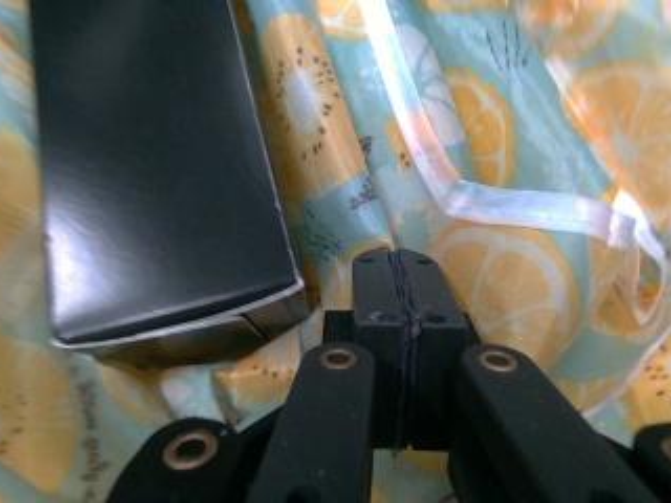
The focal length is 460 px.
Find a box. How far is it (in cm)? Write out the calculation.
Position in the image: (177, 283)
Edges: (44, 187), (270, 171)
Size in the image = sqrt((270 - 44)^2 + (187 - 171)^2) = 227 px
Physical size: about 4.8 cm
Distance = focal length * physical size / size in the image = 460 * 4.8 / 227 = 9.7 cm
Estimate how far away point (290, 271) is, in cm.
9.1
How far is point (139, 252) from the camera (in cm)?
9.2
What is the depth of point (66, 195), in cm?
9.5
